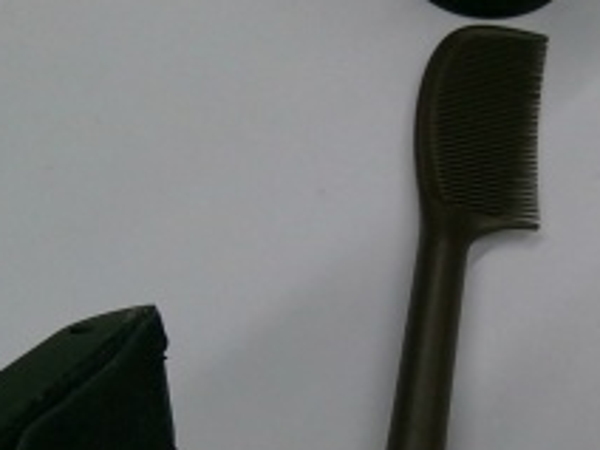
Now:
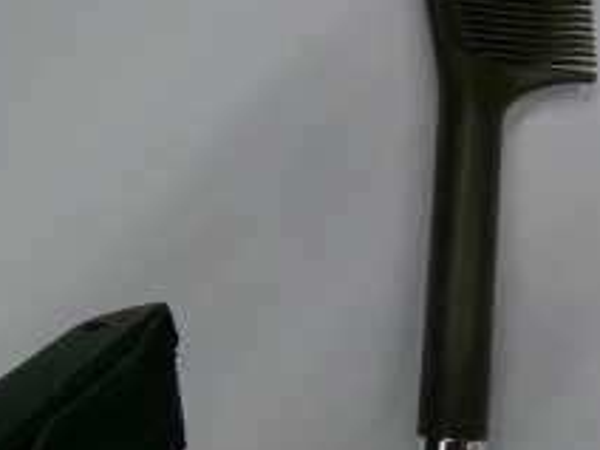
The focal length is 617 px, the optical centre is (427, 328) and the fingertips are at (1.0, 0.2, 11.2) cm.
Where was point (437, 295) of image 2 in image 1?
[407, 369]
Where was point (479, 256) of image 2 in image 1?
[443, 343]
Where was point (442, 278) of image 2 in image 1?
[412, 357]
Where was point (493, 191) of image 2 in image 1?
[457, 297]
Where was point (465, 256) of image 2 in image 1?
[431, 341]
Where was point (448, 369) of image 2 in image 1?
[412, 425]
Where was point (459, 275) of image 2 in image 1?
[426, 355]
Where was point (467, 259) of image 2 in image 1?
[432, 344]
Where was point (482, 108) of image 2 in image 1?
[452, 237]
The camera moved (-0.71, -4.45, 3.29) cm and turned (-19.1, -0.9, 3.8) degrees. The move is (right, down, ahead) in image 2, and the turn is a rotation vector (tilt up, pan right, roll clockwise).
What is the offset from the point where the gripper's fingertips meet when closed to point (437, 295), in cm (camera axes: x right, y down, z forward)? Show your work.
Match in image 1: (407, 369)
Lens distortion: small
With the camera's turn undone = (407, 369) rotated by (19.1, 0.9, -3.8) degrees = (412, 160)
Parallax in y = 160 - 295 = -135 px
Pixels from centre = 160 - 328 = -168 px
Depth = (focal length · move down - pixels from centre · move ahead) / parallax = (617 · (-4.45) - (-168) · 3.29) / (-135) = (-2745.65 - (-552.72)) / (-135) = -2192.93 / (-135) = 16.2 cm
Right of the camera = (x - centre x) · depth / focal length = (437 - 427) · 16.2 / 617 = 0.3 cm
Down from the camera = (y - centre y) · depth / focal length = (295 - 328) · 16.2 / 617 = -0.9 cm
Offset = (right, down, depth) - fingertips = (0.3, -0.9, 16.2) - (1.0, 0.2, 11.2) = (-0.7, -1.1, 5.0) cm
Between the fingers? no
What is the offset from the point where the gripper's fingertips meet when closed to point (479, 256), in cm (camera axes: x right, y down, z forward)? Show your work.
Match in image 1: (443, 343)
Lens distortion: small
With the camera's turn undone = (443, 343) rotated by (19.1, 0.9, -3.8) degrees = (448, 130)
Parallax in y = 130 - 256 = -126 px
Pixels from centre = 130 - 328 = -198 px
Depth = (focal length · move down - pixels from centre · move ahead) / parallax = (617 · (-4.45) - (-198) · 3.29) / (-126) = (-2745.65 - (-651.42)) / (-126) = -2094.23 / (-126) = 16.6 cm
Right of the camera = (x - centre x) · depth / focal length = (479 - 427) · 16.6 / 617 = 1.4 cm
Down from the camera = (y - centre y) · depth / focal length = (256 - 328) · 16.6 / 617 = -1.9 cm
Offset = (right, down, depth) - fingertips = (1.4, -1.9, 16.6) - (1.0, 0.2, 11.2) = (0.4, -2.1, 5.4) cm
Between the fingers? no
